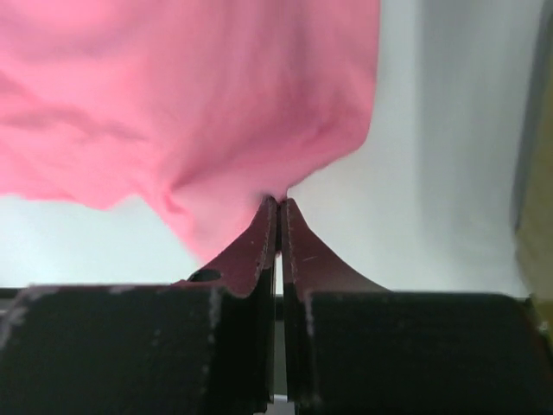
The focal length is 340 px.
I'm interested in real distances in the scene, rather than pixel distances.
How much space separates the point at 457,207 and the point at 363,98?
0.332 feet

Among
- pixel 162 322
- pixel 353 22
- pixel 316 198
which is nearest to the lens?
pixel 162 322

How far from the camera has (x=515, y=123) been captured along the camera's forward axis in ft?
0.675

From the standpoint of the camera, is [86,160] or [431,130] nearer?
[431,130]

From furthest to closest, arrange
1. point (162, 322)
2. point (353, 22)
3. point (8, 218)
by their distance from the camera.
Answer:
1. point (8, 218)
2. point (353, 22)
3. point (162, 322)

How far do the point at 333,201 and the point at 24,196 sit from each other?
0.280 metres

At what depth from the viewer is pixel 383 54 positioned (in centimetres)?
20.7

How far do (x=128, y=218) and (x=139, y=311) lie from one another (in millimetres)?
284

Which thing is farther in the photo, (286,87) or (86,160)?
(86,160)

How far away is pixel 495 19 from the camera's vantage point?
0.190 m

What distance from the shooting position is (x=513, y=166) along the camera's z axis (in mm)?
215

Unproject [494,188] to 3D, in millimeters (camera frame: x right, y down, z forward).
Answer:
(143, -15, 224)

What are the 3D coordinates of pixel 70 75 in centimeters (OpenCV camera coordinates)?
(-16.3, -10.4, 25.9)

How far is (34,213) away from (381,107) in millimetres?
318

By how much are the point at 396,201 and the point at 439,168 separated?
36 millimetres

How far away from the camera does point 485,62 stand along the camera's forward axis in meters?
0.199

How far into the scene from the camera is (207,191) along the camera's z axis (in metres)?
0.264

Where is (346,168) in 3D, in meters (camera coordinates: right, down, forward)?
(0.046, -0.029, 0.237)

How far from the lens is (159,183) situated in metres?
0.282

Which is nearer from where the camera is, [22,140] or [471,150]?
[471,150]

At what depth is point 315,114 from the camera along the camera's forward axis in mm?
227

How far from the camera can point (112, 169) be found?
0.291 m

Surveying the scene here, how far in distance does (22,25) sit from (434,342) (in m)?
0.313
